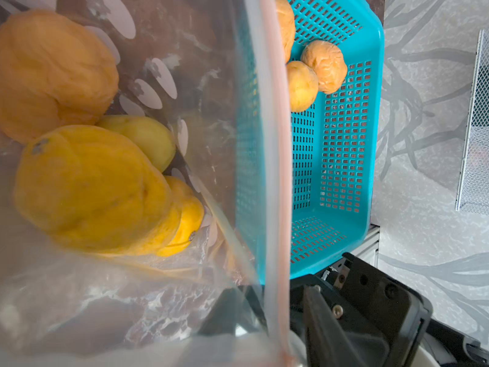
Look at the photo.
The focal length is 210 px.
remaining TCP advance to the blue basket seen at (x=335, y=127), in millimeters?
Roughly 334mm.
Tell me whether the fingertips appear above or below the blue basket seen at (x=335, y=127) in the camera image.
Below.
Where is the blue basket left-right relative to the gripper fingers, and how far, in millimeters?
Right: 127mm.
